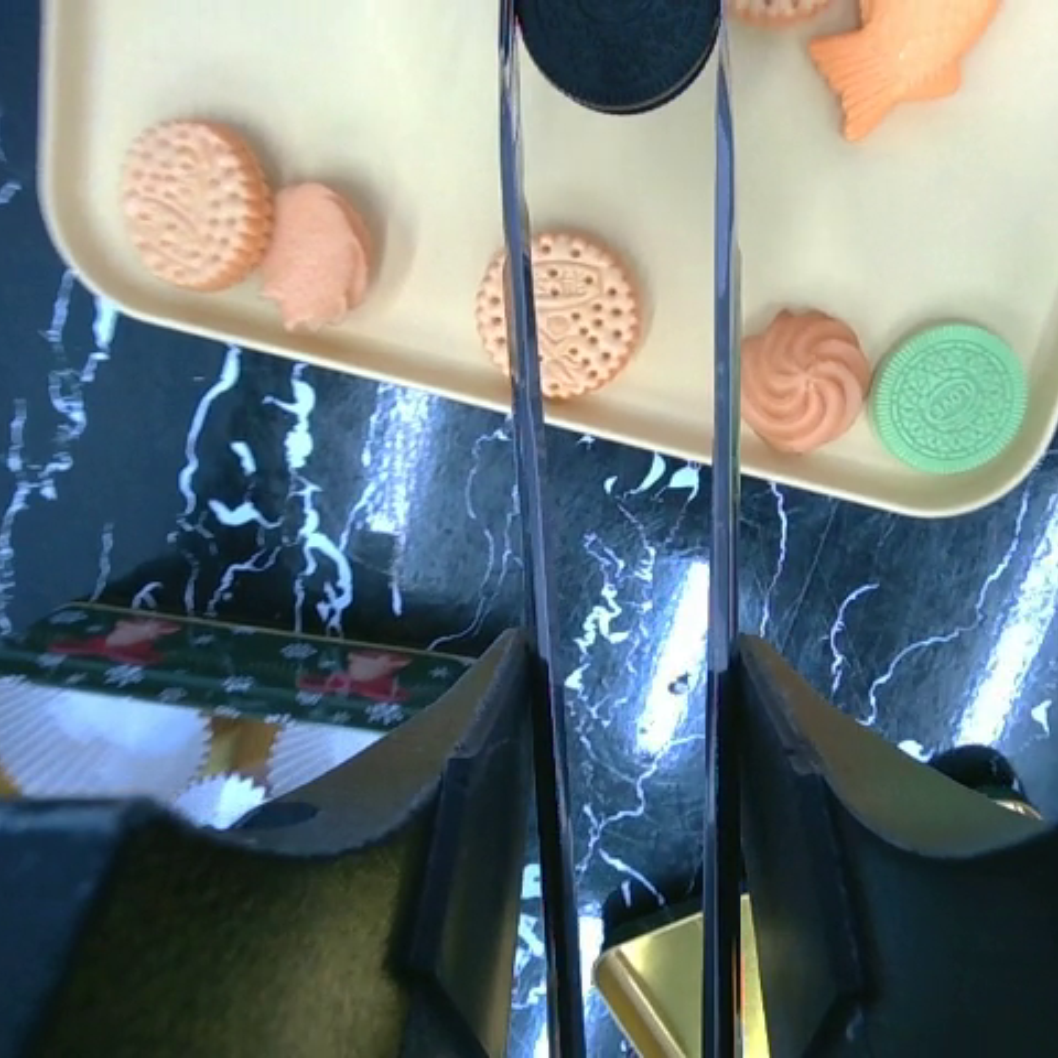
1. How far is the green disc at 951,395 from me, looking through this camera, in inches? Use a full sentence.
From the viewpoint of this photo, the green disc at 951,395 is 10.0 inches away.
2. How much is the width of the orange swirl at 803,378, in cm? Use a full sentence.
The estimated width of the orange swirl at 803,378 is 3.7 centimetres.
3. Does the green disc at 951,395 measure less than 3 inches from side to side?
Yes.
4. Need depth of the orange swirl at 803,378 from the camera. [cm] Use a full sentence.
The orange swirl at 803,378 is at a depth of 25.0 centimetres.
